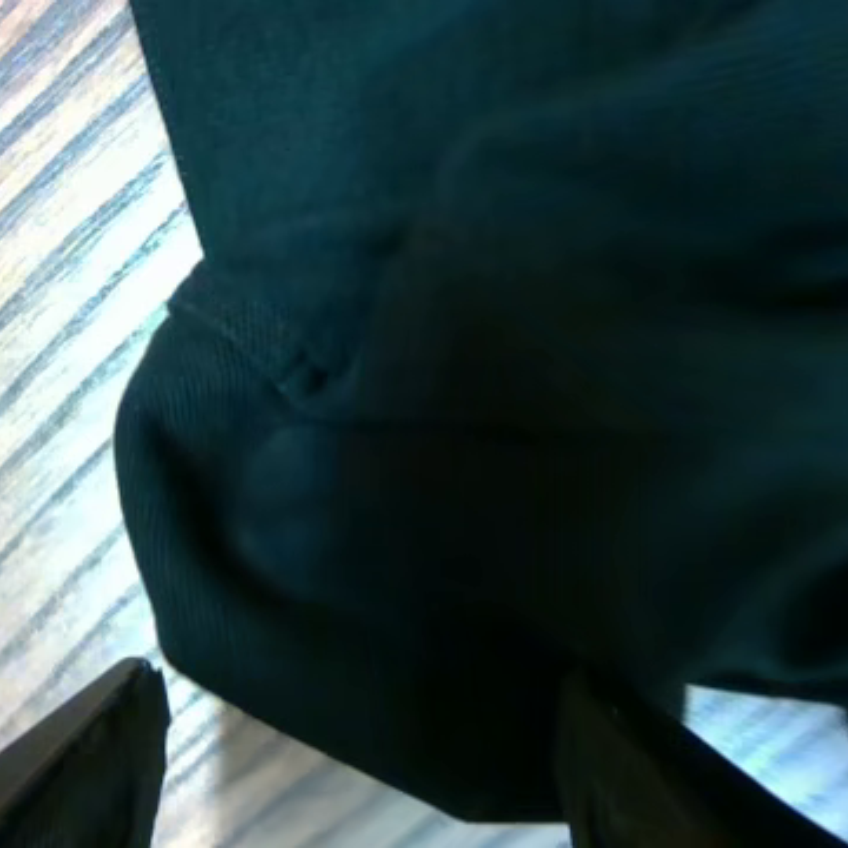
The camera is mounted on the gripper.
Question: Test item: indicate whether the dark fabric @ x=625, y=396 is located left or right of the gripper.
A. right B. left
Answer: A

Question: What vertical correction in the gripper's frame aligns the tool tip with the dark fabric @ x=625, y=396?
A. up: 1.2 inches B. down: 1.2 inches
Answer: A

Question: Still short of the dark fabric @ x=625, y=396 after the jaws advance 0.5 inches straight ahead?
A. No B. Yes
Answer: B

